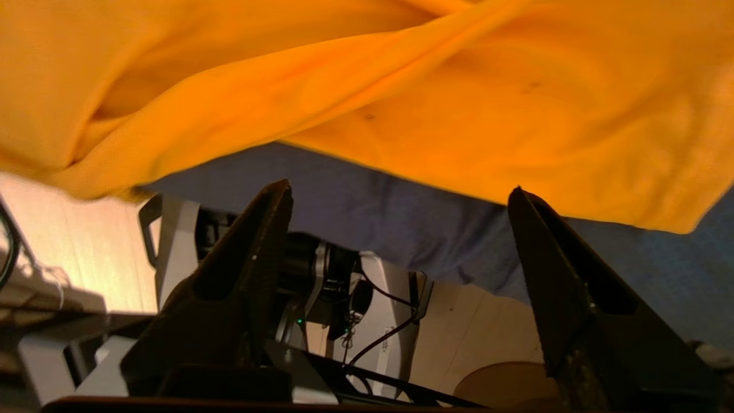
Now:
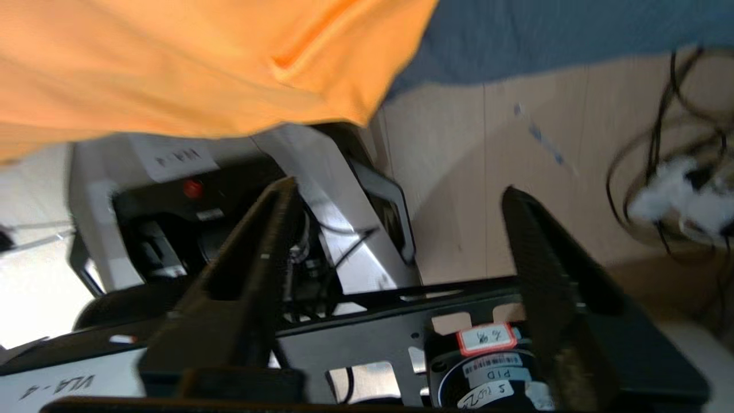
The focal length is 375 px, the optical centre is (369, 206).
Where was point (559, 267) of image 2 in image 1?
on the gripper
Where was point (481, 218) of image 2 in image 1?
[485, 295]
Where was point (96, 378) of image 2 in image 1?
hidden
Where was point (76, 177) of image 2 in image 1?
hidden
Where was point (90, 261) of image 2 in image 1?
[158, 217]
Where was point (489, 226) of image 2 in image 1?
[488, 303]
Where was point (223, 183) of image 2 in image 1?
hidden
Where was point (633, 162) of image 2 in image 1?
hidden
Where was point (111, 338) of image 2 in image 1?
hidden
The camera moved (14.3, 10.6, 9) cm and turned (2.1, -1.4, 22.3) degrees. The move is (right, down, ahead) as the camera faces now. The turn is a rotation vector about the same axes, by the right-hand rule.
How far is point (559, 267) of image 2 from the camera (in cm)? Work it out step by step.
Match in image 1: it moves with the camera, so can't triangulate
Estimated depth: about 8.6 cm
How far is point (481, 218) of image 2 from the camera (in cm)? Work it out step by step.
Match in image 1: (485, 295)
Lens distortion: small
Without the rotation = (485, 295) rotated by (-2.1, 1.4, -22.3) degrees = (524, 257)
Disparity in x = 524 - 481 = 43 px
Pixels from centre = 524 - 369 = 155 px
Depth = (focal length * move right - pixels from centre * move ahead) / disparity = (375 * 14.3 - 155 * 9) / 43 = (5362.5 - 1395) / 43 = 3967.5 / 43 = 92.3 cm
